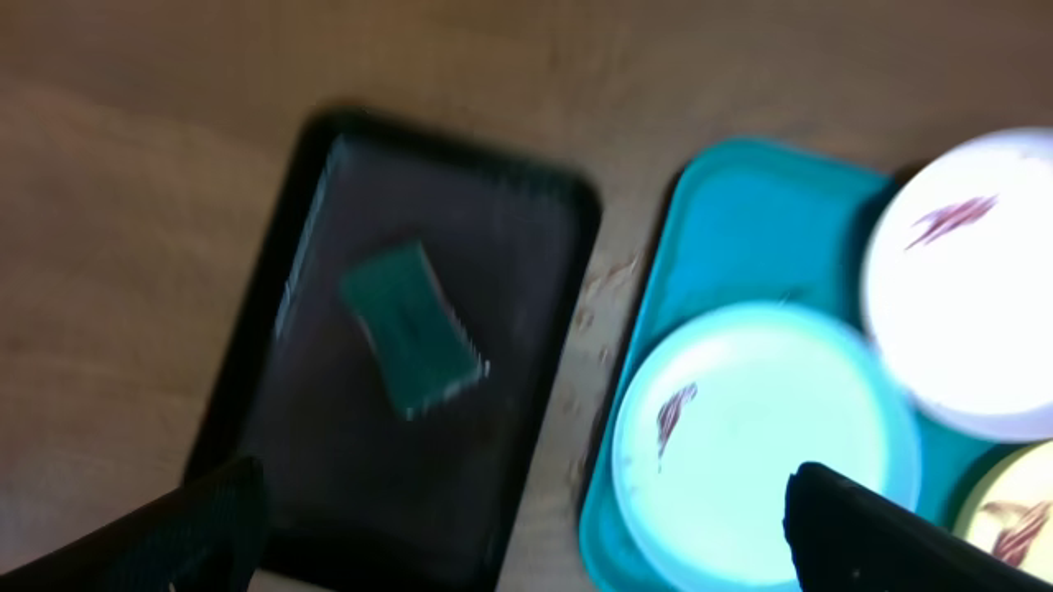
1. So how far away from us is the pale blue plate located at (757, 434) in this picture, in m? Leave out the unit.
0.338
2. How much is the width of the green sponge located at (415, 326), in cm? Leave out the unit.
5.7
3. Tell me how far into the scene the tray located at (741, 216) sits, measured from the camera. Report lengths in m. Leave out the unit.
0.349
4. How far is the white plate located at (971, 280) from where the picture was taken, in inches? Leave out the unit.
13.4
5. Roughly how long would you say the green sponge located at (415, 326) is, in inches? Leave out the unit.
4.1
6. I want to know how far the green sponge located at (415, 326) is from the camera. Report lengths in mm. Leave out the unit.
340
